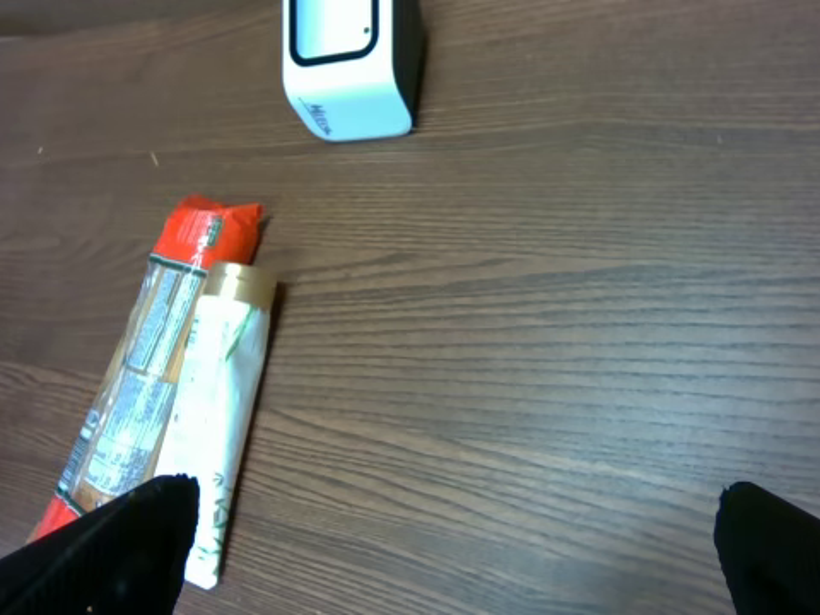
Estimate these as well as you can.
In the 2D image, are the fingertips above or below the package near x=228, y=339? below
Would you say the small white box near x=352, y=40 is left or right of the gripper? left
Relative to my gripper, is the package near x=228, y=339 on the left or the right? left
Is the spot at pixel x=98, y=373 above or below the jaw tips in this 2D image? above
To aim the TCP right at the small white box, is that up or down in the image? up
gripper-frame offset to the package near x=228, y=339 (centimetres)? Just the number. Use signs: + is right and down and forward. (-15.6, 10.5, 25.7)
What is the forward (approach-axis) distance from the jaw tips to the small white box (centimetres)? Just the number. 35.1
